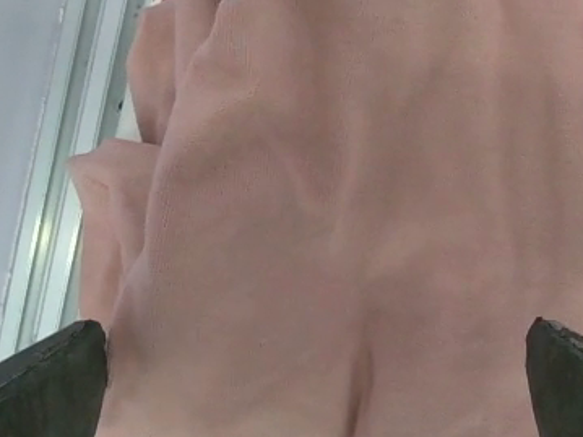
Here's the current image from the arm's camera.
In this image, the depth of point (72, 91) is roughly 32 cm.
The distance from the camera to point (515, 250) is 18 cm.
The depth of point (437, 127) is 18 cm.
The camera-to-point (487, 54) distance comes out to 18 cm.
